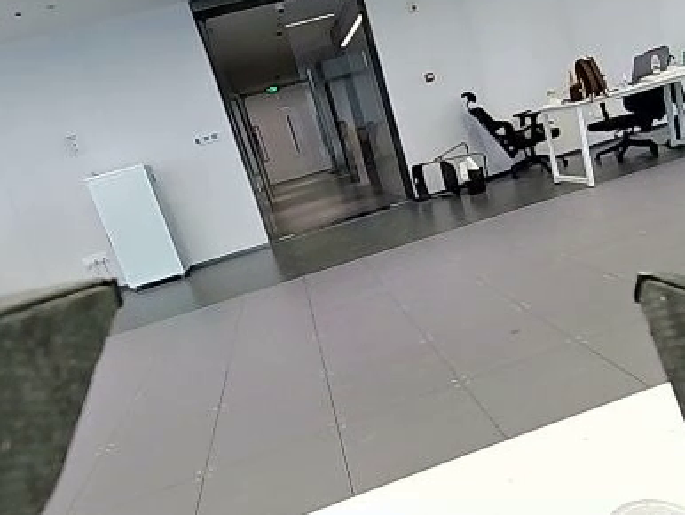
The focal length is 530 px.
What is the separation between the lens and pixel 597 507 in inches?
13.77

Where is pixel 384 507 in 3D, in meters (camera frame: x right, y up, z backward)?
(0.034, -0.200, -0.423)

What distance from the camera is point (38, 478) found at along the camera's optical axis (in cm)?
8.1

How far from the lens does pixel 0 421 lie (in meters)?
0.074

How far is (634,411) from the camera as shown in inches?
17.04

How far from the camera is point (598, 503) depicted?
1.157ft

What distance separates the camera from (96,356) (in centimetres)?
9.7

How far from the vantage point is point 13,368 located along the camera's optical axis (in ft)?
0.253

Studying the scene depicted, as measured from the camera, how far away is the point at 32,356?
81 mm

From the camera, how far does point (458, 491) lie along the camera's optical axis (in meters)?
0.412

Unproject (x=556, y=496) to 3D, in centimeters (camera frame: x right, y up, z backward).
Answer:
(15.6, -17.5, -37.1)
